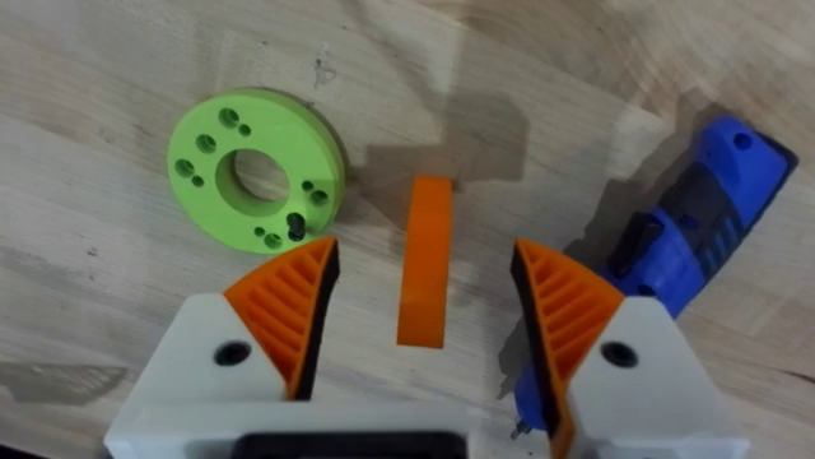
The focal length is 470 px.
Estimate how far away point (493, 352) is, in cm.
31.6
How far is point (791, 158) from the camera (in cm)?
20.5
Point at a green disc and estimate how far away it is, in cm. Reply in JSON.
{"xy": [250, 119], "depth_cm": 22.2}
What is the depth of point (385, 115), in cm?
23.8
